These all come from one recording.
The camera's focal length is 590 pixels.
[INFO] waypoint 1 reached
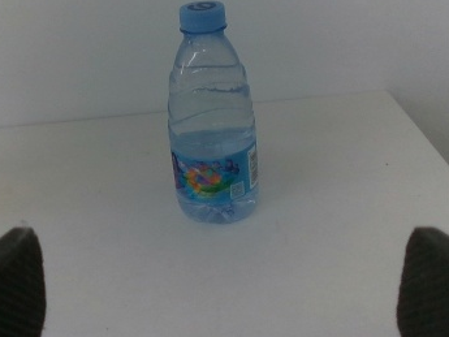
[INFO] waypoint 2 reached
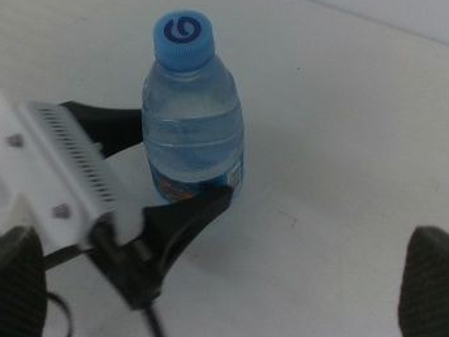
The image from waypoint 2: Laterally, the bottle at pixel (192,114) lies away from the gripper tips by 0.7 cm to the left.
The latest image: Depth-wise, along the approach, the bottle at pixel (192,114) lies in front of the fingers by 20.1 cm.
